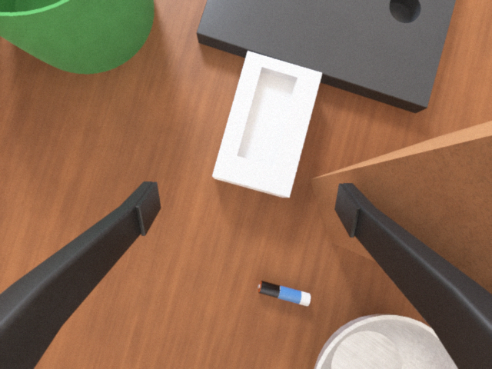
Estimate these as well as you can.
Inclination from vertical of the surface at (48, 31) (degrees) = 1
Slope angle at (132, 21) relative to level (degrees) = 86
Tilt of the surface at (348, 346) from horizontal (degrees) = 1
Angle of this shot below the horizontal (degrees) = 86
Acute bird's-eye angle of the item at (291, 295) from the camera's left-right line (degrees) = 16
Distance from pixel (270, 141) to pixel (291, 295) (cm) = 13.2
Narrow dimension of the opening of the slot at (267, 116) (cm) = 3.1
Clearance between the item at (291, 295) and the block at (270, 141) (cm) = 7.4
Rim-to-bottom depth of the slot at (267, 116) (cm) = 0.9
